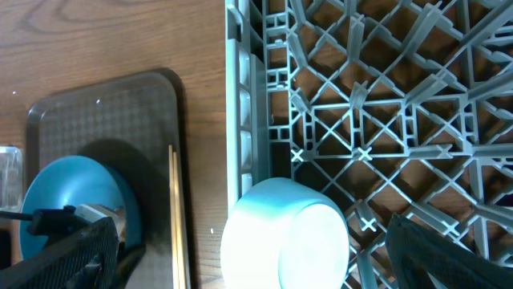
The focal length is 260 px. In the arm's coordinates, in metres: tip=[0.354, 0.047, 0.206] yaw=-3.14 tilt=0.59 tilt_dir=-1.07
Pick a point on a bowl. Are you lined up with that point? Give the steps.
Bowl: at (285, 240)
Where the gripper would land: (299, 200)
Offset right in the image ≈ -0.007 m
Offset up in the image ≈ -0.027 m
Image right, in the arm's axes = (cos(yaw), sin(yaw)) = (cos(-3.14), sin(-3.14)) = (-1.000, -0.002)
Image up, in the arm's axes = (-sin(yaw), cos(yaw)) = (0.002, -1.000)
Move = offset right × image right + offset up × image up = -0.007 × (-1.000, -0.002) + (-0.027) × (0.002, -1.000) = (0.007, 0.027) m
Goal = tip + move = (0.354, 0.047) + (0.007, 0.027) = (0.361, 0.074) m
Distance to move = √(0.007² + 0.027²) = 0.028 m
Lined up (within 0.02 m)? 0.028 ≥ 0.02, so no
